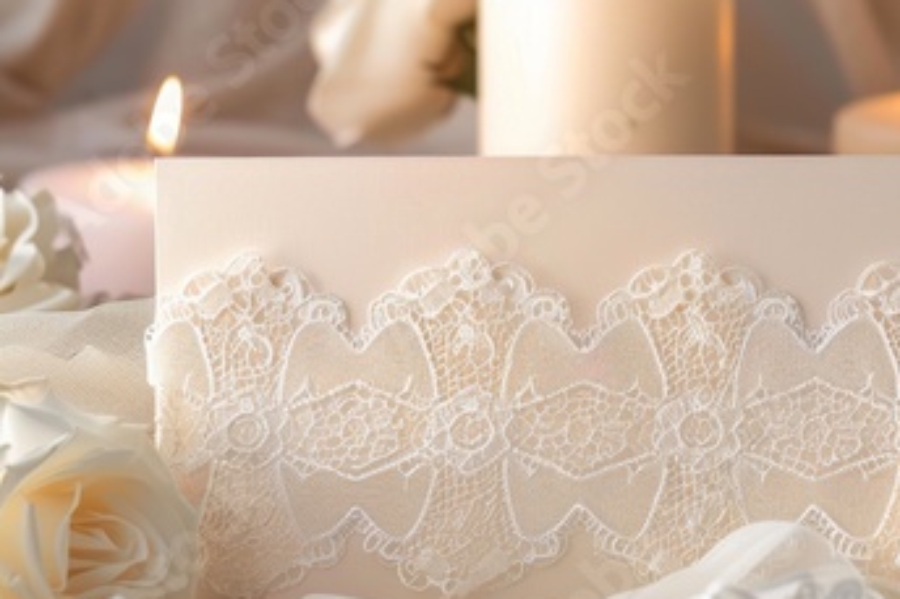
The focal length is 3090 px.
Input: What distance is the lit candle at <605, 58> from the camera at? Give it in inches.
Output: The lit candle at <605, 58> sits about 33.6 in away.
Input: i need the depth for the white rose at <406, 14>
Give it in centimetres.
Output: 99.4 cm.
